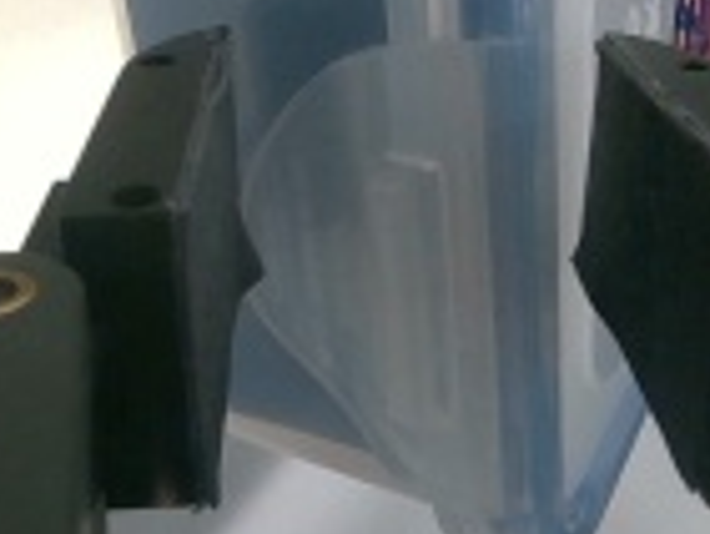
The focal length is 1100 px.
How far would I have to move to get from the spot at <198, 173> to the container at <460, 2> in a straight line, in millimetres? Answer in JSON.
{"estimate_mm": 43}

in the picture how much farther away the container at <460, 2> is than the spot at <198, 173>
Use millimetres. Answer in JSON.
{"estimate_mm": 28}

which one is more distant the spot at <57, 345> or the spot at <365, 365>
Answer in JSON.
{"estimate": "spot at <365, 365>"}

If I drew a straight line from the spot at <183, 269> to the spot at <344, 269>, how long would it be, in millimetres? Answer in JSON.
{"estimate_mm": 72}

